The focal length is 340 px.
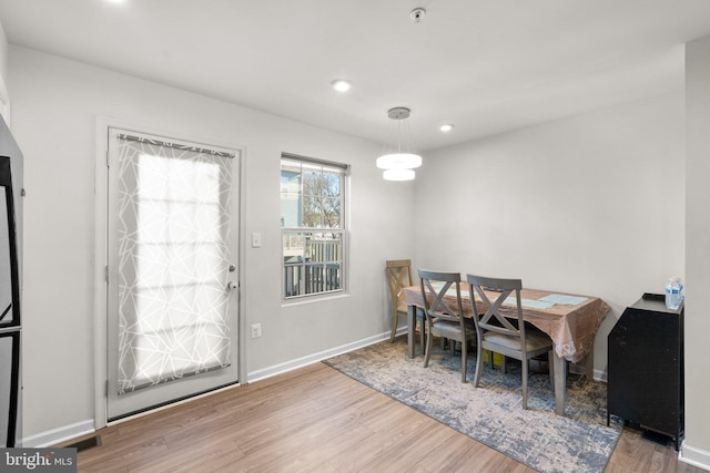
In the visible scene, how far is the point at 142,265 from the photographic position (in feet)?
8.06

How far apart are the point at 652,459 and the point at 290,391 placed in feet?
7.95

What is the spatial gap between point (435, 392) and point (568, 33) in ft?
8.63

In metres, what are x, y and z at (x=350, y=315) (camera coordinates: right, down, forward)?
(-0.06, 0.89, 3.84)

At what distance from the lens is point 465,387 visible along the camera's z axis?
113 inches

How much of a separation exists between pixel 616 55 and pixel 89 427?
418 centimetres

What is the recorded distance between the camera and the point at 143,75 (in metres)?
2.41

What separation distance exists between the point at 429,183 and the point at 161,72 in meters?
3.15

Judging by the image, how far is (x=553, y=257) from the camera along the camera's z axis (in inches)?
132

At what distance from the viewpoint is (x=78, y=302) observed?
222 cm

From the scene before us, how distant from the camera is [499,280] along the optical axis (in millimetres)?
2510

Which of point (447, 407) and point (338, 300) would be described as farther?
point (338, 300)

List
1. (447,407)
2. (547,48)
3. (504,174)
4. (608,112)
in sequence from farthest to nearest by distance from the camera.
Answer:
(504,174) > (608,112) > (447,407) > (547,48)

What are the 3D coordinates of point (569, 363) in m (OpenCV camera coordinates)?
(2.01, 1.20, 3.18)

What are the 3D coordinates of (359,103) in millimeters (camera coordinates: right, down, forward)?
(43, -1145, 2910)

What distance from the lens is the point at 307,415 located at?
96.4 inches

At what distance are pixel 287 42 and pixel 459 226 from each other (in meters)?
2.90

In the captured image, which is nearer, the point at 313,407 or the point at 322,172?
the point at 313,407

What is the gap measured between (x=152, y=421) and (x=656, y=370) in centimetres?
333

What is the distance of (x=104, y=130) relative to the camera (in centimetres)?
229

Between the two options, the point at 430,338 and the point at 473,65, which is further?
the point at 430,338

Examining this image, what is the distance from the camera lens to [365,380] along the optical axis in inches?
119

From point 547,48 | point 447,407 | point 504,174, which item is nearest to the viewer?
point 547,48
